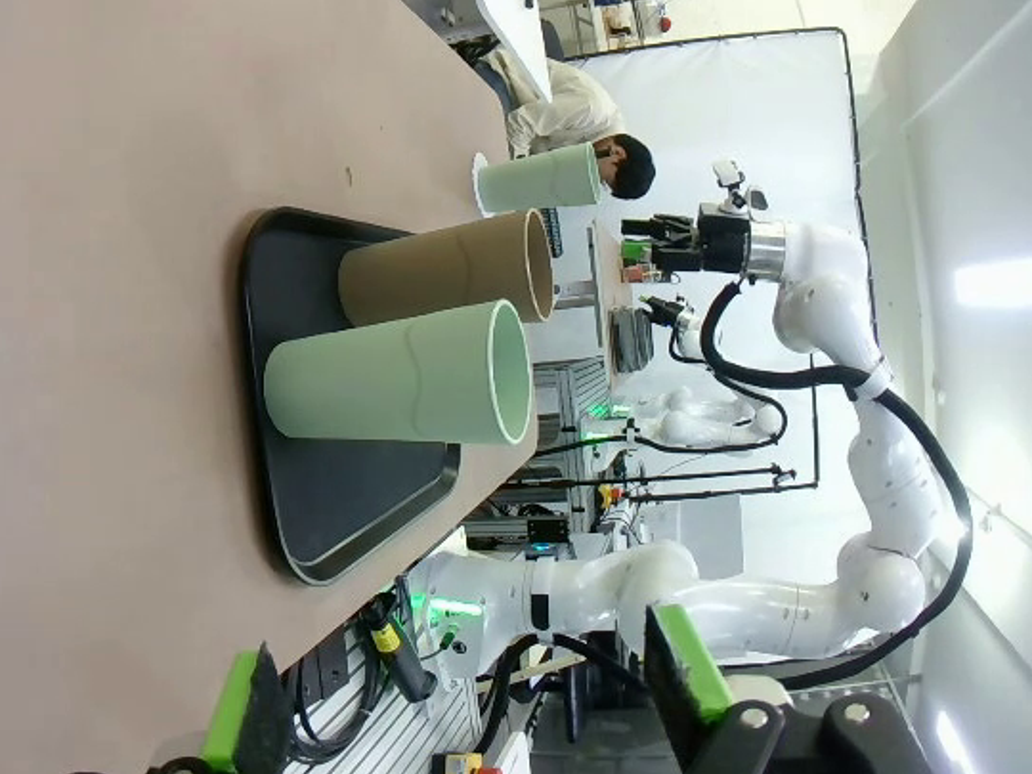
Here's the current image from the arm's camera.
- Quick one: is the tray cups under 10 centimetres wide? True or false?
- True
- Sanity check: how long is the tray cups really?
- 17.5 centimetres
